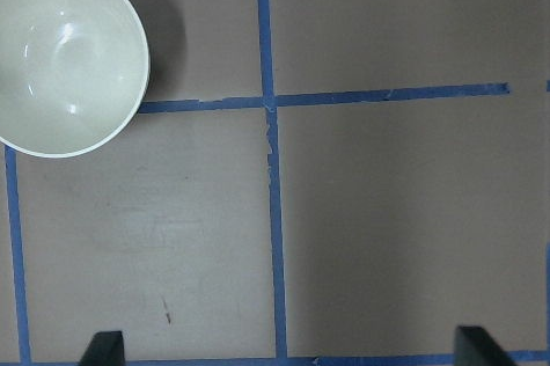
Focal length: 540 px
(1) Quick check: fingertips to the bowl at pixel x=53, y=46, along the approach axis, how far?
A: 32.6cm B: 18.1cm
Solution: A
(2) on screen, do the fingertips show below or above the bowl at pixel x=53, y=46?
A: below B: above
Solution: A
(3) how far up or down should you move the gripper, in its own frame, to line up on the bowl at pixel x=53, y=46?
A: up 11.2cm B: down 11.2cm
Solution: A
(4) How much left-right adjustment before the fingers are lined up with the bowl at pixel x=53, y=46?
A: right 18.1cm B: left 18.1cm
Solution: B
